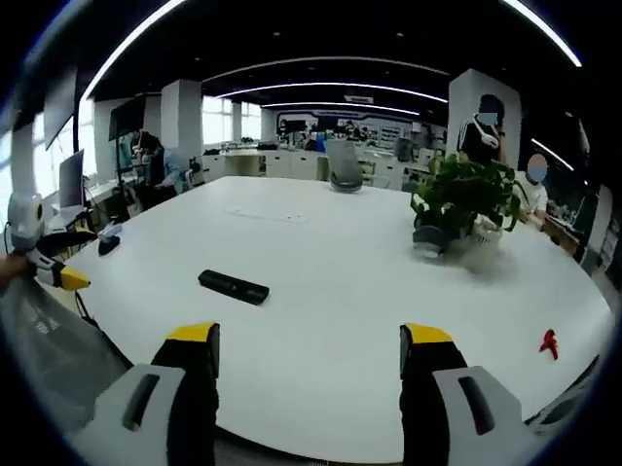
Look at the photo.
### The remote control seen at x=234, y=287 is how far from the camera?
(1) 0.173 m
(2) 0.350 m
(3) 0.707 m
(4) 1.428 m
2

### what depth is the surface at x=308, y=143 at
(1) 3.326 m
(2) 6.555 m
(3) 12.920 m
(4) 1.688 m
1

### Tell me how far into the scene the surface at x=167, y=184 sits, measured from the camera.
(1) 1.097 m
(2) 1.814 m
2

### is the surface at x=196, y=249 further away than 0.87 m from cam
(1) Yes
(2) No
2

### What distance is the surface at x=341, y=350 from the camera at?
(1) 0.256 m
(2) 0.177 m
1

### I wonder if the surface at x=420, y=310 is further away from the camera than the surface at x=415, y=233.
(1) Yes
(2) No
2

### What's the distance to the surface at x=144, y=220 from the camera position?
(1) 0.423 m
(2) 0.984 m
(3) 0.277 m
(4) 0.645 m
4

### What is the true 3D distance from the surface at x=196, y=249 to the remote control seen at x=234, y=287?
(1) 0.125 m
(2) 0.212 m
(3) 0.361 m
2

